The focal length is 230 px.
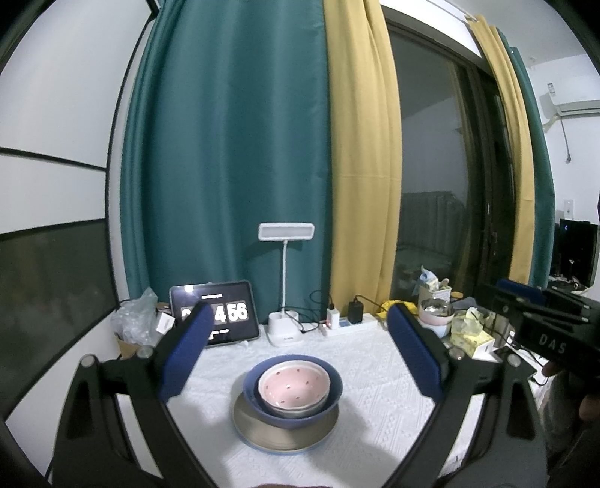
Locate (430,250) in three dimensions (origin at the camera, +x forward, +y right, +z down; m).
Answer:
(1.203, 0.784, 0.046)

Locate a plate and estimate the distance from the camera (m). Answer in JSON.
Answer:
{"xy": [263, 437], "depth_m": 0.287}

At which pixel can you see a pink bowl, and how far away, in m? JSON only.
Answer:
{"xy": [294, 387], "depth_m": 0.373}

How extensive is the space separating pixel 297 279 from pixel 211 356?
0.348 metres

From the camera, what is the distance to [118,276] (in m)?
0.495

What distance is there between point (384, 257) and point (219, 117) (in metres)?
0.677

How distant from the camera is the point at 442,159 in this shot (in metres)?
1.116

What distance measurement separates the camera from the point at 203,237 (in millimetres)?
642

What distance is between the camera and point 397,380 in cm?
43.5

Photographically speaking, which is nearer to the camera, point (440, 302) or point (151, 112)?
point (151, 112)

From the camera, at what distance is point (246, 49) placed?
53.2 cm

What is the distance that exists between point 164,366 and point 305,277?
669 mm

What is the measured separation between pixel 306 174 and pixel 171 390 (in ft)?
2.218

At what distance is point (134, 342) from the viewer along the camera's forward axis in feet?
1.334

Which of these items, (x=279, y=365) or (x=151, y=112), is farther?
(x=151, y=112)

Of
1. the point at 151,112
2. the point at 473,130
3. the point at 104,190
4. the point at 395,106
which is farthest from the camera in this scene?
the point at 473,130

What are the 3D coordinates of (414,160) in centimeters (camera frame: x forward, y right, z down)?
(104.8, 61.0, -42.8)

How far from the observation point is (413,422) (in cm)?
29.8

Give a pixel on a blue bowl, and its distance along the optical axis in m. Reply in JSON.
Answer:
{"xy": [253, 389], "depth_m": 0.324}

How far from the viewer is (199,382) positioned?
42.0cm
